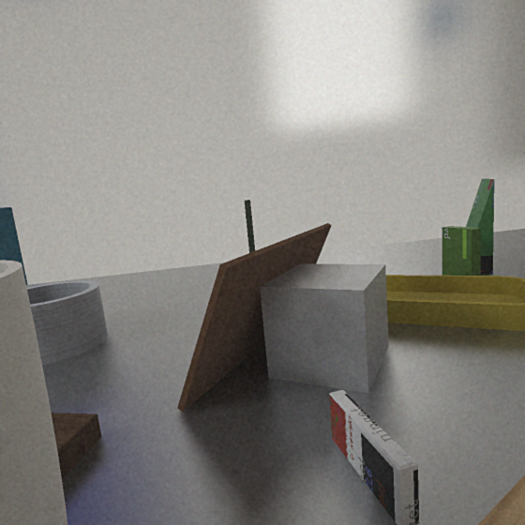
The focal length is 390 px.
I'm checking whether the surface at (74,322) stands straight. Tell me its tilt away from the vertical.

0 degrees.

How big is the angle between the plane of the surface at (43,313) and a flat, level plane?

90 degrees.

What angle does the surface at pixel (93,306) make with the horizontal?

90 degrees.

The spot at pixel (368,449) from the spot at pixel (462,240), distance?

12.4 inches.

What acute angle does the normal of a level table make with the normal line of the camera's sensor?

79 degrees.

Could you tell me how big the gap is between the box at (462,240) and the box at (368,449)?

11.1 inches.

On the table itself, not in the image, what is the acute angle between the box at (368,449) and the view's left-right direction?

74 degrees.

